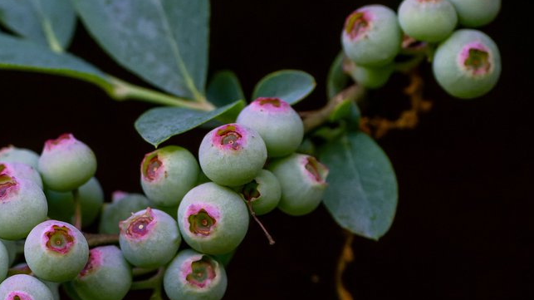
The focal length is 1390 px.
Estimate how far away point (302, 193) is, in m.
0.209
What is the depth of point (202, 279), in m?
0.204
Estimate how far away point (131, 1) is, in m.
0.249
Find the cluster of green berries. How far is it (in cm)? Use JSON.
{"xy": [124, 229], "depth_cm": 20.5}
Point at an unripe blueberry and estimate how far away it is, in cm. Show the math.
Location: (213, 218)
Endpoints: (177, 215), (248, 221)
Size in pixels = √((248 - 177)² + (221 - 215)²) = 71 px
Physical size ≈ 1.0 cm
Distance from the camera = focal length · physical size / size in pixels = 1390 · 1.0 / 71 = 19.6 cm
